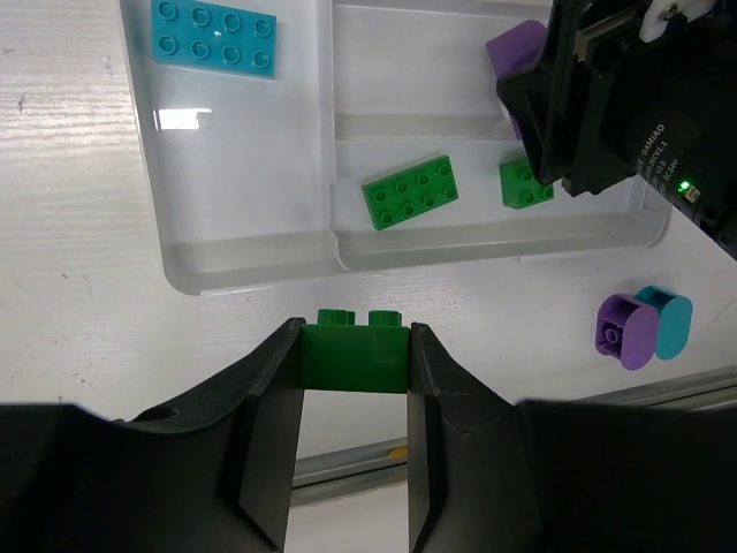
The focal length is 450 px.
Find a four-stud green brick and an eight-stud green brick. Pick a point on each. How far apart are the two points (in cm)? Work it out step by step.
Four-stud green brick: pixel (521, 187), depth ≈ 32.3 cm
Eight-stud green brick: pixel (412, 192), depth ≈ 30.9 cm
Offset across the image ≈ 7.9 cm
Depth offset = 32.3 - 30.9 = 1.4 cm
Straight-line distance = √(offset across the image² + depth offset²) = √(7.9² + 1.4²) = 8.0 cm
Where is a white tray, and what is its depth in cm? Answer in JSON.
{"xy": [248, 263], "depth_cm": 30.3}
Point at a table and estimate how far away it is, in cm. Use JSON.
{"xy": [69, 288], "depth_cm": 27.8}
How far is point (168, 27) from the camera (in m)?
0.23
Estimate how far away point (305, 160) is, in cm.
29.3
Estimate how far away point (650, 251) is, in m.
0.41
